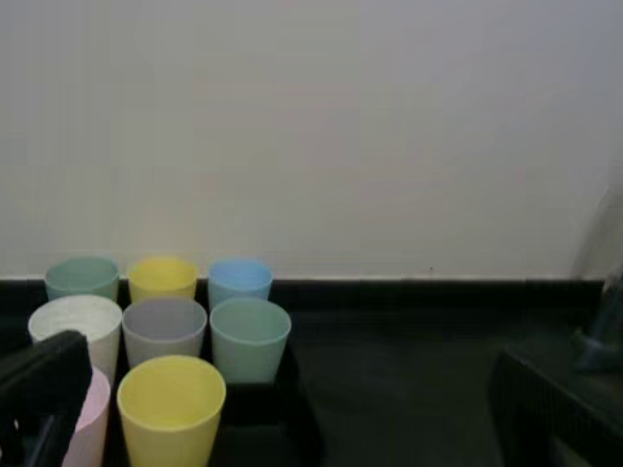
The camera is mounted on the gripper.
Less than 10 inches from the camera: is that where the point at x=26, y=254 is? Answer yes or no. No.
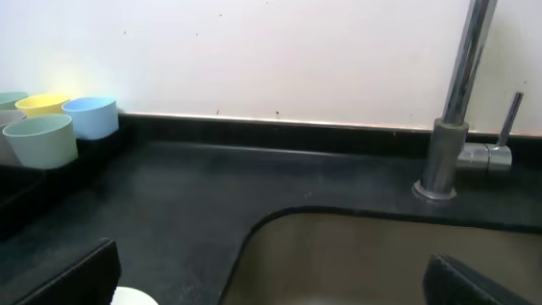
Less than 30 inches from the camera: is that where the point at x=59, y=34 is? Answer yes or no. Yes.
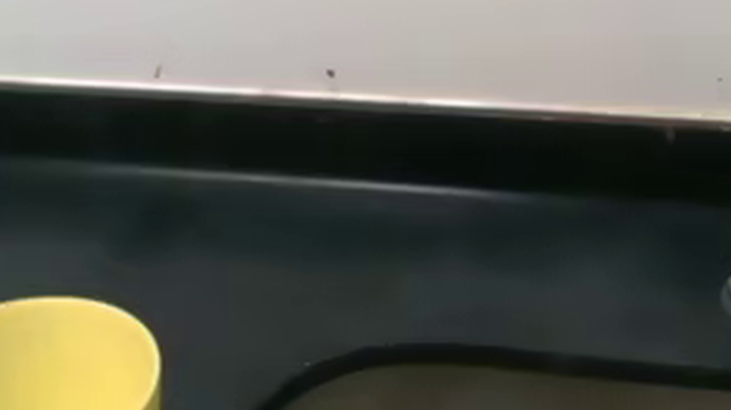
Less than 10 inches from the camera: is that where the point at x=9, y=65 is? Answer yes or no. No.
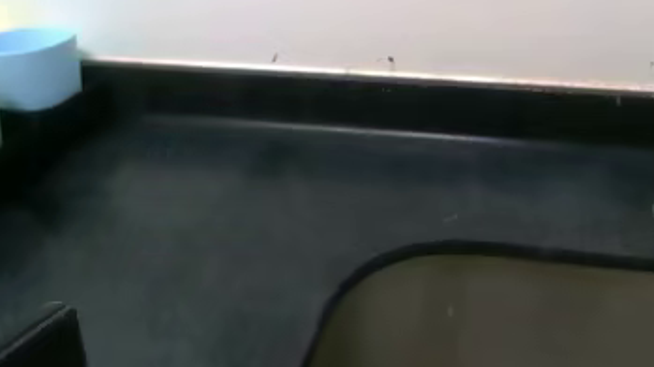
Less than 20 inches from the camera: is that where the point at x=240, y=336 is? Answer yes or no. Yes.
